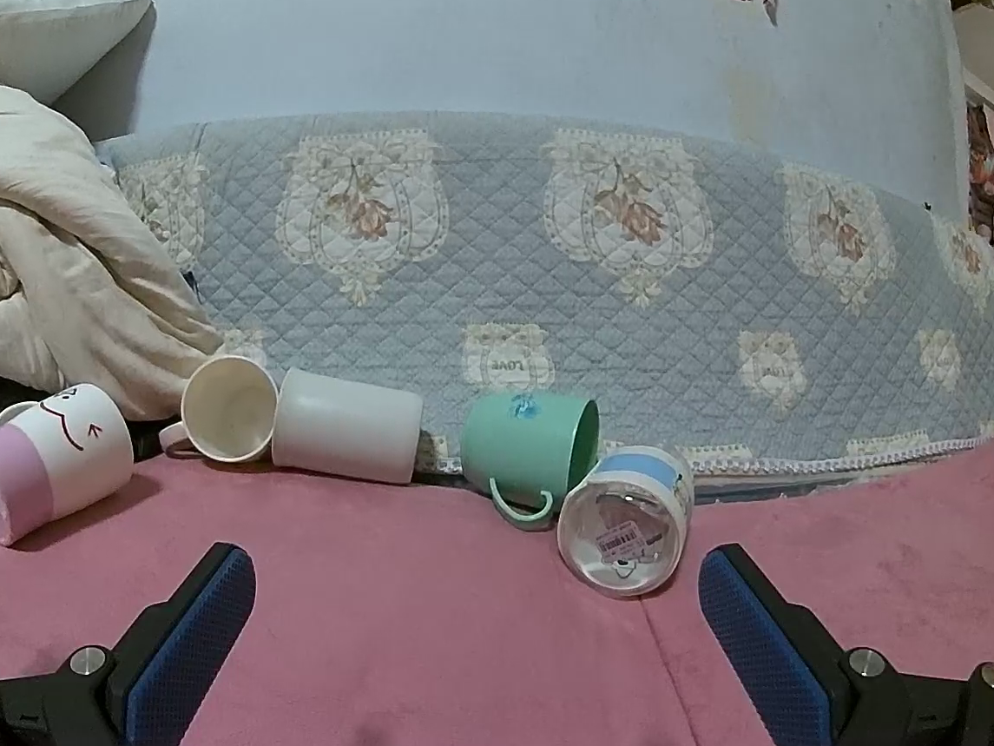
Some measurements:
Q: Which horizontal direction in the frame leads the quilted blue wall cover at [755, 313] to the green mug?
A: left
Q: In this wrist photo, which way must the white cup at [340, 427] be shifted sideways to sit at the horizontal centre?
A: right
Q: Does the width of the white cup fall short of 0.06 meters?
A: No
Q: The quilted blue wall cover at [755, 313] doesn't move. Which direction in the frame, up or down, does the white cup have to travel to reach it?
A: up
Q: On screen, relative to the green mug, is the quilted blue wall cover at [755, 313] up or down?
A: up
